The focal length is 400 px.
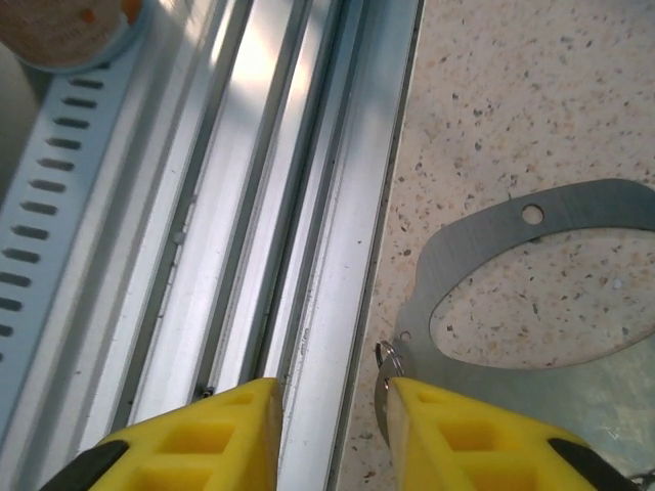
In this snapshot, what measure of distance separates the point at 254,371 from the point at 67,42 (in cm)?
16.8

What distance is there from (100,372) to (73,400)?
0.015 meters

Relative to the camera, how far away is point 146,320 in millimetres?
170

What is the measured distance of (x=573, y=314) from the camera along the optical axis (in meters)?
0.159

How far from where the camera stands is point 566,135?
0.176 metres

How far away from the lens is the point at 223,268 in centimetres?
17.3

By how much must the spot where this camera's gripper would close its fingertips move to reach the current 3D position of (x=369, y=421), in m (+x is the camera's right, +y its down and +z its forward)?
(0.014, 0.032, 0.062)

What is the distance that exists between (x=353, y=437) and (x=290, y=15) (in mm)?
198

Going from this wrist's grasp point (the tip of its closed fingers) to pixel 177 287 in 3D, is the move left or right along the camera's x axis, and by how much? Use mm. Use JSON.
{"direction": "left", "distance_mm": 66}

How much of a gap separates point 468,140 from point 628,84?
7.9 centimetres

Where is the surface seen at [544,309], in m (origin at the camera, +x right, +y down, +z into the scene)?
(0.087, 0.024, 0.160)

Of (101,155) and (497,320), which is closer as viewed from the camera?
(497,320)

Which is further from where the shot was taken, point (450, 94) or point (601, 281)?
point (450, 94)

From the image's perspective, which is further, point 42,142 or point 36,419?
point 42,142

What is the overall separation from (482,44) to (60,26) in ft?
0.620

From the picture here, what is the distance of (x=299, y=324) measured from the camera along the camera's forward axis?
6.65 inches

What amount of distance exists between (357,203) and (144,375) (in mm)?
116

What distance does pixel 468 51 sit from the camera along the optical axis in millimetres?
188

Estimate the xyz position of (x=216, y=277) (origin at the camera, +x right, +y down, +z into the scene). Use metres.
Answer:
(-0.048, 0.012, 0.172)

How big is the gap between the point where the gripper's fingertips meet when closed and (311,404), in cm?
7.3

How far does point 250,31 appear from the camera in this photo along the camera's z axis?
0.652 ft

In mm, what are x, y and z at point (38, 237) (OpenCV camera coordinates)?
(-132, -5, 180)

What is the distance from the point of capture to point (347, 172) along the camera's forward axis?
0.182m

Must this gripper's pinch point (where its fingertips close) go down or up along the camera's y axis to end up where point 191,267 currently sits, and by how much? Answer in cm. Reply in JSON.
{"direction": "up", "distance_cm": 2.7}

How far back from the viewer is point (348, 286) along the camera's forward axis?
0.171 m
